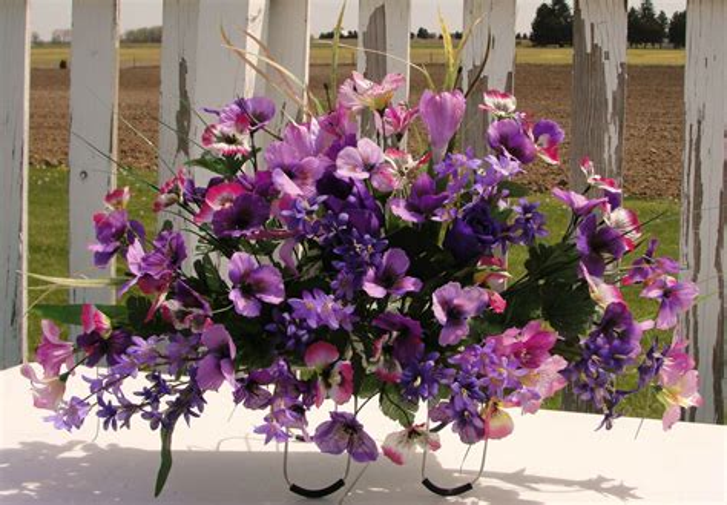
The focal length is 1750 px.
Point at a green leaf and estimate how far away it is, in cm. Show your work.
Location: (74, 312)
Opposite edges: (34, 312), (125, 312)
Size in pixels = 125 − 34 = 91 px
Real size ≈ 9.3 cm
Distance = focal length × real size / size in pixels = 1750 × 9.3 / 91 = 178.8 cm
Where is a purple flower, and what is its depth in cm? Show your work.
Location: (457, 310)
Opposite edges: (440, 344), (468, 287)
Size in pixels = √((468 − 440)² + (344 − 287)²) = 64 px
Real size ≈ 5.9 cm
Distance = focal length × real size / size in pixels = 1750 × 5.9 / 64 = 161.3 cm
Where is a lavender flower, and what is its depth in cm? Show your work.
Location: (253, 286)
Opposite edges: (236, 254), (261, 309)
Size in pixels = √((261 − 236)² + (309 − 254)²) = 60 px
Real size ≈ 5.7 cm
Distance = focal length × real size / size in pixels = 1750 × 5.7 / 60 = 166.2 cm
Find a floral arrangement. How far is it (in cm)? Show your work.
Location: (368, 284)
Opposite edges: (55, 307), (690, 284)
Size in pixels = √((690 − 55)² + (307 − 284)²) = 635 px
Real size ≈ 61.5 cm
Distance = focal length × real size / size in pixels = 1750 × 61.5 / 635 = 169.5 cm
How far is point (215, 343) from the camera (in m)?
1.650
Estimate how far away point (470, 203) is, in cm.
169.0
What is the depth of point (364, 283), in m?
1.608
